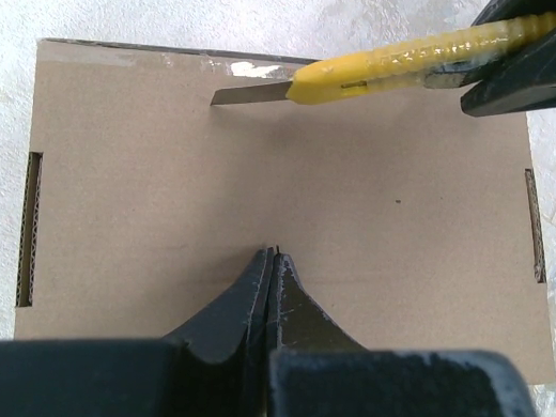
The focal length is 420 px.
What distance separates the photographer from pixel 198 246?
0.15 metres

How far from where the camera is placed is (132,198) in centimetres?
14.5

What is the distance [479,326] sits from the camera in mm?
166

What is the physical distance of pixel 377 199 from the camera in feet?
0.54

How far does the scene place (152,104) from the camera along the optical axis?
151 mm

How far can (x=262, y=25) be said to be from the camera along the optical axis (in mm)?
199

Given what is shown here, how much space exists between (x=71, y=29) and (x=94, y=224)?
0.10 meters

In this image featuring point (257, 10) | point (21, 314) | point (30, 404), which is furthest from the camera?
point (257, 10)

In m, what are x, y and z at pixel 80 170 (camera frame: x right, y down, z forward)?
(-0.066, -0.013, 0.142)

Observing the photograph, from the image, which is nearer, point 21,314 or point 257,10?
point 21,314

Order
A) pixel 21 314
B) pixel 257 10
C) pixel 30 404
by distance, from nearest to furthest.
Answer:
pixel 30 404 < pixel 21 314 < pixel 257 10

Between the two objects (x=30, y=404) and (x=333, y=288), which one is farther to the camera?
(x=333, y=288)

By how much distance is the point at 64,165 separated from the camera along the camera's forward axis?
0.463 feet

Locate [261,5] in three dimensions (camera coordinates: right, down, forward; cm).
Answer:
(-0.8, -9.9, 20.0)

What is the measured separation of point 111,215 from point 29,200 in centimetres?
2.6

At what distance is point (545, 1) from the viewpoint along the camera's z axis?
104 mm

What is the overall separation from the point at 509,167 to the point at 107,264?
0.17 metres

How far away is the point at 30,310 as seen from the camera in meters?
0.13

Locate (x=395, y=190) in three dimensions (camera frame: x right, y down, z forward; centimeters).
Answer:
(4.7, -0.7, 16.6)

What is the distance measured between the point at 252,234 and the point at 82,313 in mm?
61

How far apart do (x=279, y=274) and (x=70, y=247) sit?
71mm

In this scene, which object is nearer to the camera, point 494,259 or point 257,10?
point 494,259

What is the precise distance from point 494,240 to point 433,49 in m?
0.09
